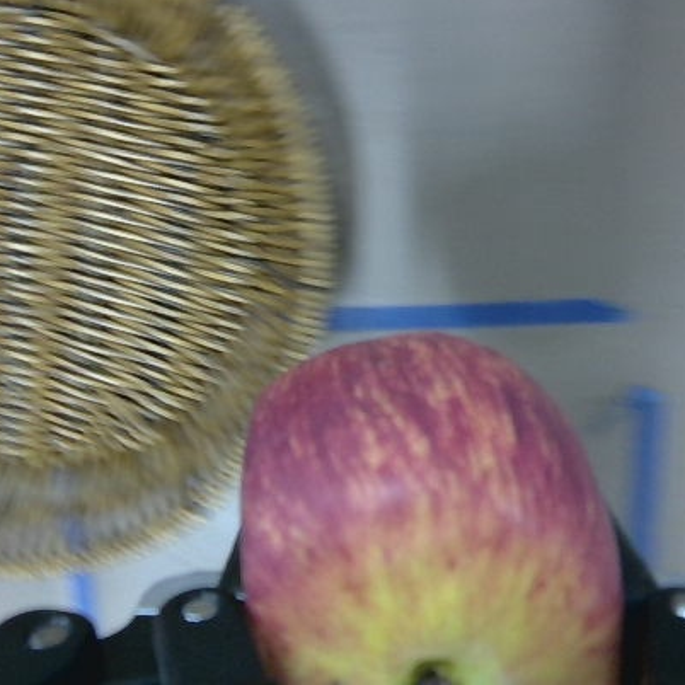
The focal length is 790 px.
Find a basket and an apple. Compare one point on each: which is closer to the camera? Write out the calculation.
Basket: at (91, 132), depth ≈ 29.9 cm
Apple: at (428, 532), depth ≈ 9.8 cm
Compare the depths: 9.8 < 29.9
Closer: apple
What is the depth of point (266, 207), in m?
0.28
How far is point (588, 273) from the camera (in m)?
0.30
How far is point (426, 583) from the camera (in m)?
0.10
